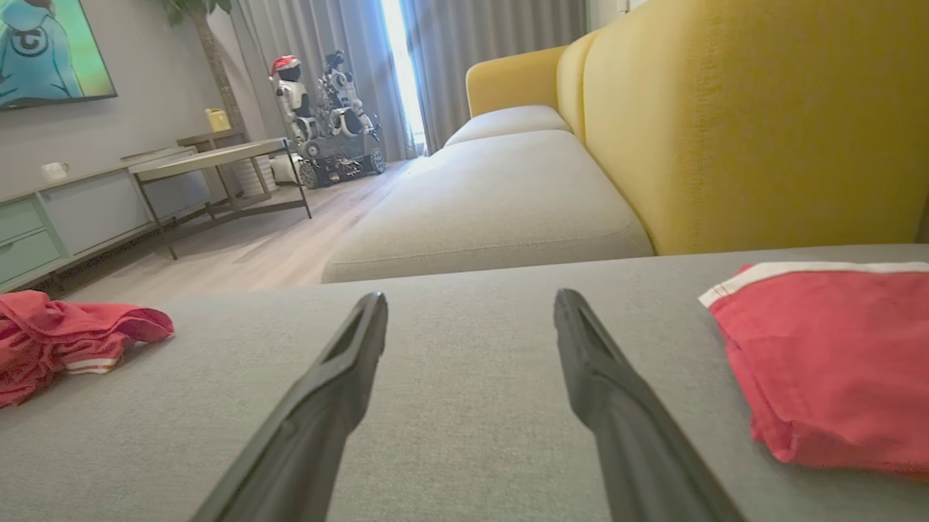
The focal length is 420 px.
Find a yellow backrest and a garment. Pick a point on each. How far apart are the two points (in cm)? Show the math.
Yellow backrest: at (769, 80), depth ≈ 45.7 cm
Garment: at (35, 336), depth ≈ 37.6 cm
Offset in the image plane ≈ 80.0 cm
Depth offset = 45.7 - 37.6 = 8.1 cm
Straight-line distance = √(offset in the image plane² + depth offset²) = √(80.0² + 8.1²) = 80.4 cm
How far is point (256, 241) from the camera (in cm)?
215.3
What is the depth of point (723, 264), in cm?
39.6
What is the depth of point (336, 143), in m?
3.405
